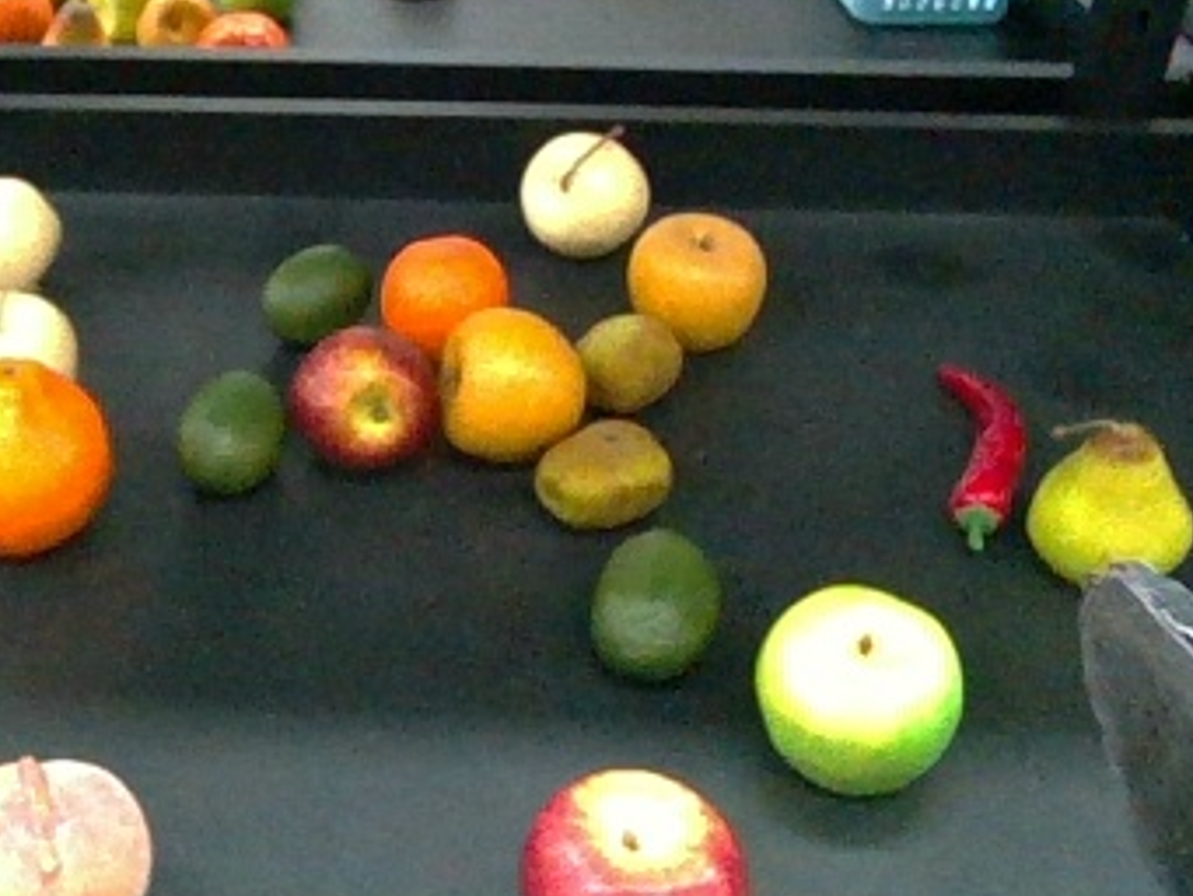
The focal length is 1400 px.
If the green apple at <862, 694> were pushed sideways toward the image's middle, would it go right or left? Left
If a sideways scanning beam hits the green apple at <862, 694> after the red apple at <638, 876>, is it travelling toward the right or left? Right
